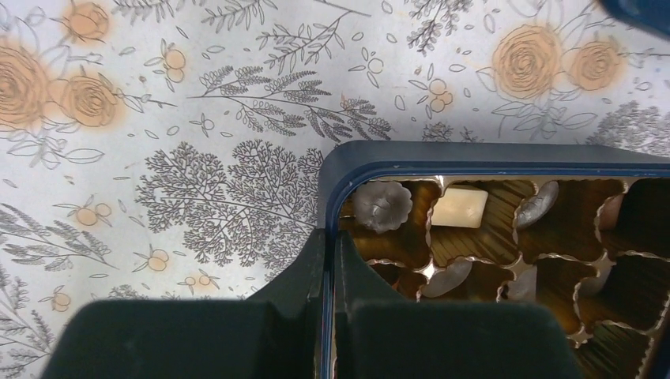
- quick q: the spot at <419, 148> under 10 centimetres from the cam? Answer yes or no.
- no
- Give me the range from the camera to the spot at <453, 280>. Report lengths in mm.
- 187 millimetres
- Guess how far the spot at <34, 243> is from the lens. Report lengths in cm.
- 19.9 centimetres
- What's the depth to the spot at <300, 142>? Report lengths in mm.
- 192 millimetres
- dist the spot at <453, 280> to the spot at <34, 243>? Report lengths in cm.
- 24.5 centimetres
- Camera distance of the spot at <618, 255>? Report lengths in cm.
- 16.9 centimetres
